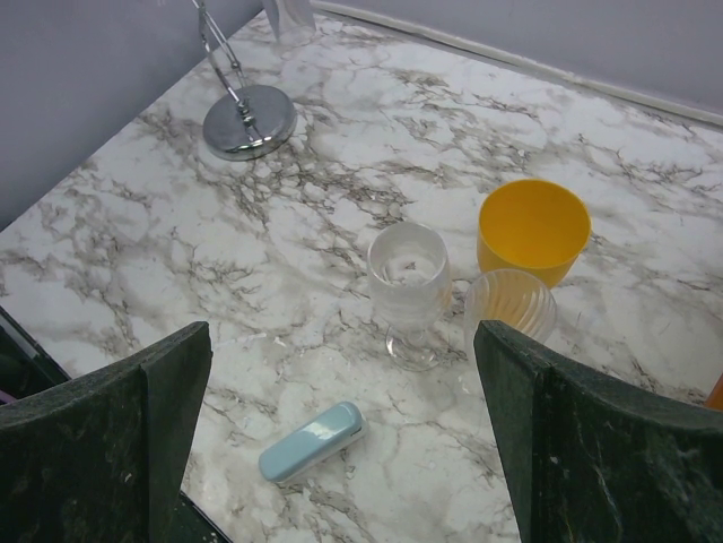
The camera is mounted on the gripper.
Fingertips to the blue case near (330, 432), what's the distance?
Answer:
28.0 centimetres
To grab the yellow cup near (536, 226), do I steer left or right?
Answer:
right
If the gripper moves 30 centimetres in the direction it points, is it still short of the yellow cup near (536, 226), or not? Yes or no?
Answer:
no
